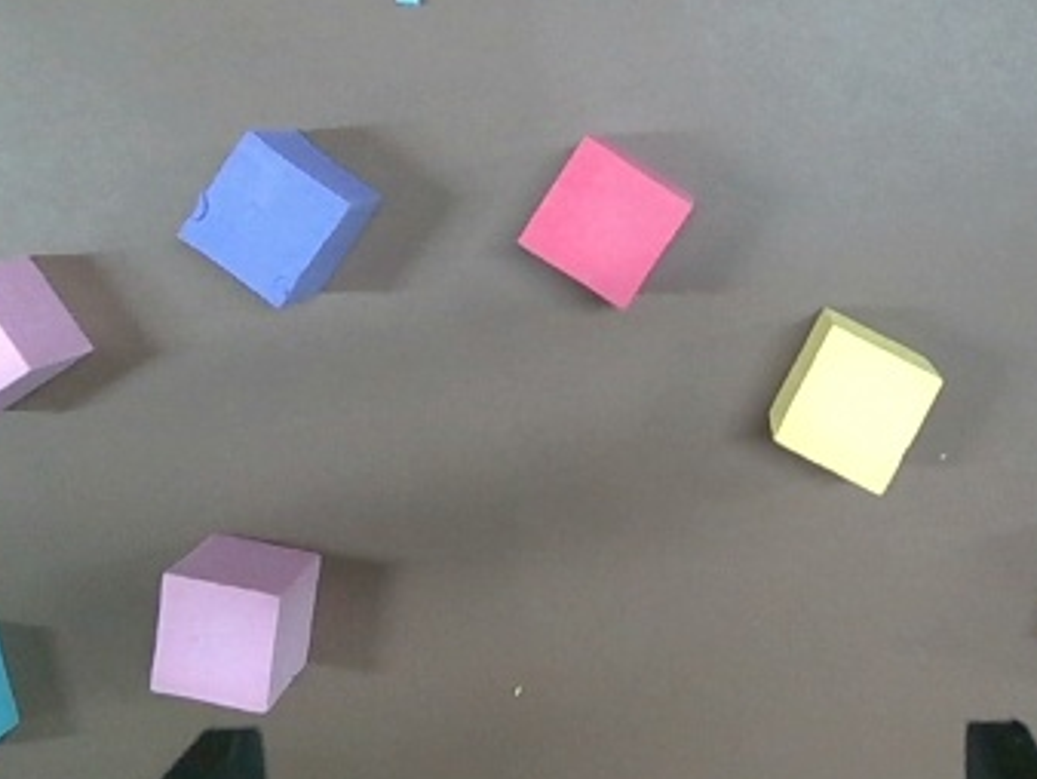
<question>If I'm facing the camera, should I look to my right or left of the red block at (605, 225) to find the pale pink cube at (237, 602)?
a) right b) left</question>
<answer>a</answer>
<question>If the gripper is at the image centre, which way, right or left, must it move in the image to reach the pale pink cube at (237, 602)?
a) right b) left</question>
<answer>b</answer>
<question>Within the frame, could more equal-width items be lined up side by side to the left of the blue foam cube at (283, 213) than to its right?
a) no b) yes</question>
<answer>a</answer>
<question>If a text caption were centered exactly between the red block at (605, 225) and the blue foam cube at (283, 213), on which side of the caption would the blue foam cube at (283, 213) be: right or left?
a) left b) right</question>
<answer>a</answer>
